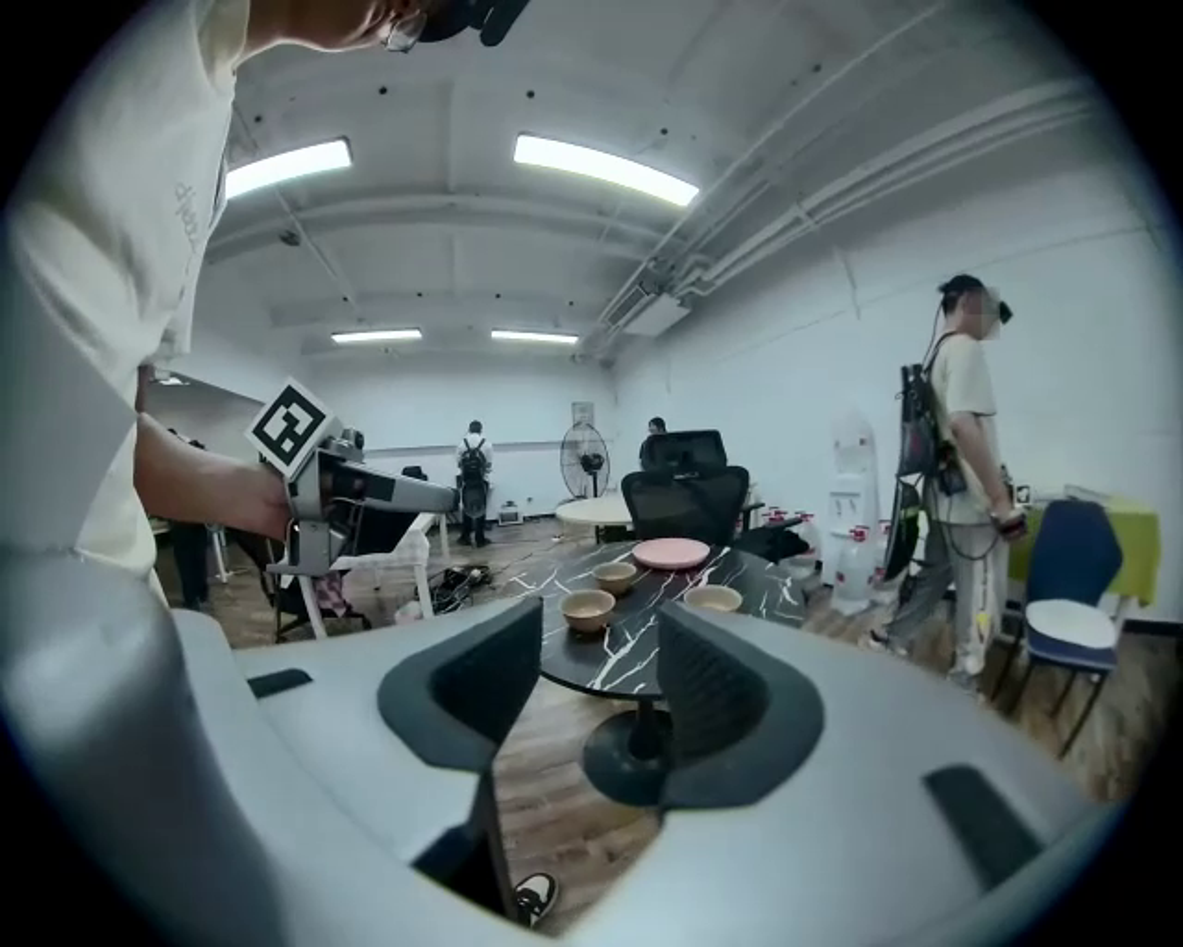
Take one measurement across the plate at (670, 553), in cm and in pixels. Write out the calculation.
True span ≈ 24.4 cm
Opposite edges: (633, 554), (708, 554)
Span in the image = 708 − 633 = 75 px
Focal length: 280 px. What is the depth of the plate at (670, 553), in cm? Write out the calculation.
Distance = focal length × true span / span in the image = 280 × 24.4 / 75 = 91.1 cm
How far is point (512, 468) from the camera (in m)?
4.942
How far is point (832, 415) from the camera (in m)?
1.815
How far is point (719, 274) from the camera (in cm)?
222.0
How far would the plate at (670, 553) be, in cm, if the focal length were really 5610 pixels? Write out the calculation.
Distance = focal length × true span / span in the image = 5610 × 24.4 / 75 = 1825.1 cm
